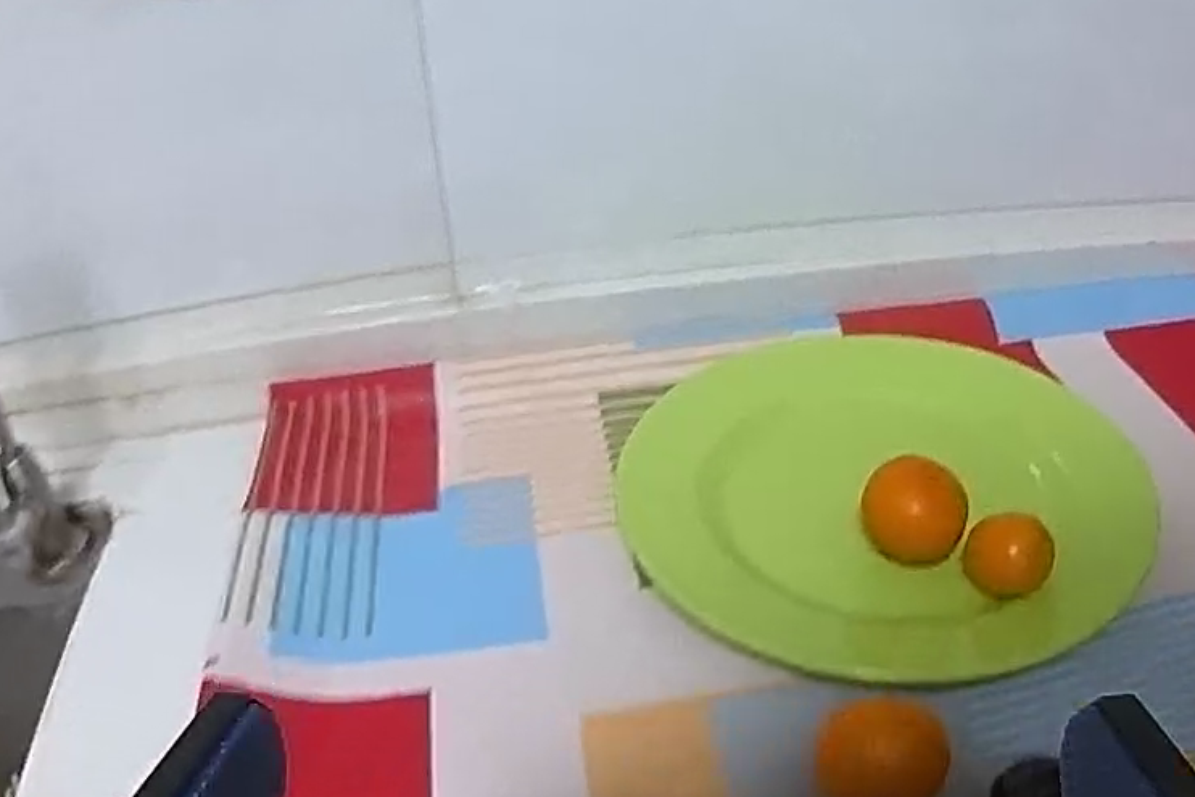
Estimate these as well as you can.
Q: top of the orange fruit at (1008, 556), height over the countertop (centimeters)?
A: 3.4
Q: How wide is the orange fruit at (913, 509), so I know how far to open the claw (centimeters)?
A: 3.9
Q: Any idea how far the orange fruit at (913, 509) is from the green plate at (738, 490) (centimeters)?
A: 8.2
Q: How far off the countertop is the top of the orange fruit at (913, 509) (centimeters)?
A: 3.8
